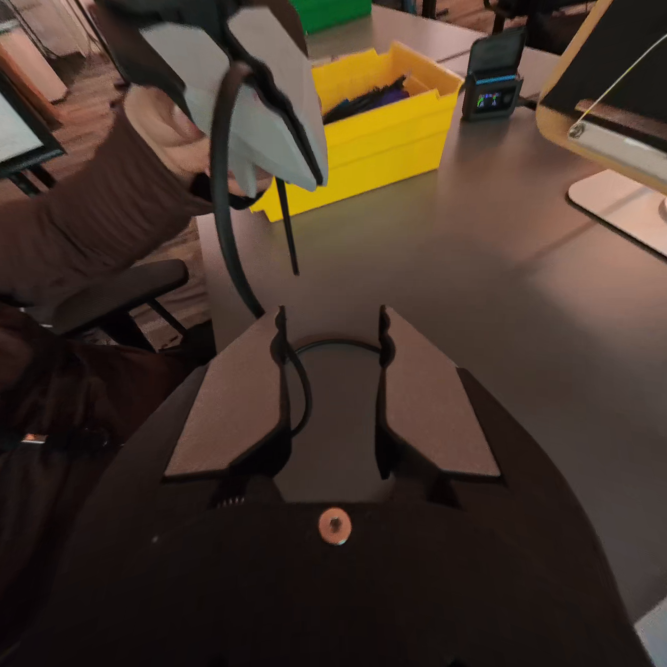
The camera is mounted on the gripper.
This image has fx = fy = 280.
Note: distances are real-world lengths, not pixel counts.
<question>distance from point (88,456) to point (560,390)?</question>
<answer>438mm</answer>
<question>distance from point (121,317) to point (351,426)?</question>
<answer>511mm</answer>
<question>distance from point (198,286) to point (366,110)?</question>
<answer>1349mm</answer>
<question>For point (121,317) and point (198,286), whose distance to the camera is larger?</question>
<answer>Point (198,286)</answer>
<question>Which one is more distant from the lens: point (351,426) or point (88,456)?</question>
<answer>Point (88,456)</answer>
